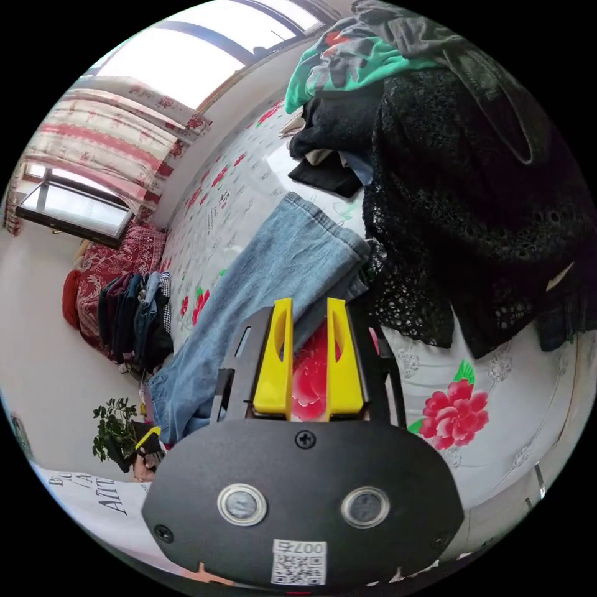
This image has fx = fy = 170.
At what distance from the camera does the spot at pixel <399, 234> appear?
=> Roughly 16.8 cm from the viewpoint.
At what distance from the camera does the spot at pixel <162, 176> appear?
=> Roughly 94.8 cm from the viewpoint.
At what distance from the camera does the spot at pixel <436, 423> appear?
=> Roughly 12.5 cm from the viewpoint.
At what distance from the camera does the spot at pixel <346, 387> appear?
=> Roughly 6.5 cm from the viewpoint.
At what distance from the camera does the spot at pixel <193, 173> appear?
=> Roughly 110.8 cm from the viewpoint.
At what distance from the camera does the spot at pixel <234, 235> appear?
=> Roughly 44.3 cm from the viewpoint.
